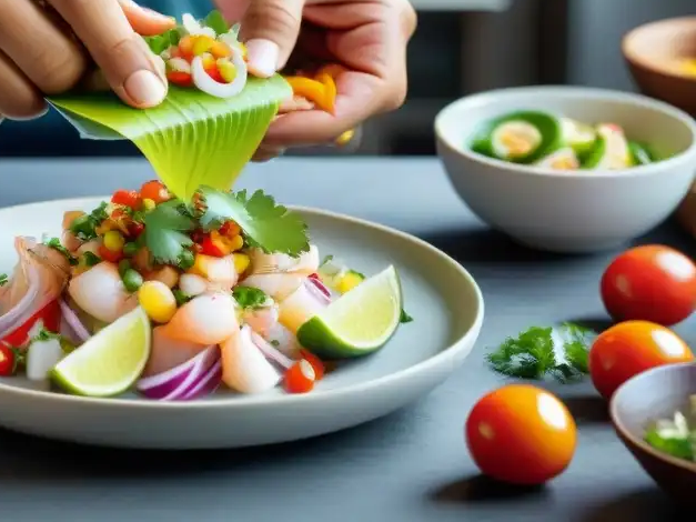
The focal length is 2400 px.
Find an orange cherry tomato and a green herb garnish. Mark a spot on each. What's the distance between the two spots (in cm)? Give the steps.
Orange cherry tomato: pixel (521, 435), depth ≈ 91.4 cm
Green herb garnish: pixel (545, 353), depth ≈ 101.8 cm
Difference across the image ≈ 3.4 cm
Depth difference = 101.8 - 91.4 = 10.4 cm
Total distance = sqrt(difference across the image^2 + depth difference^2) = sqrt(3.4^2 + 10.4^2) = 10.9 cm
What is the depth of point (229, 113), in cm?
103.6
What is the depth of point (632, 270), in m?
1.066
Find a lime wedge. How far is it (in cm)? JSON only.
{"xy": [356, 319], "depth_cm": 100.7}
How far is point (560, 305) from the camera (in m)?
1.105
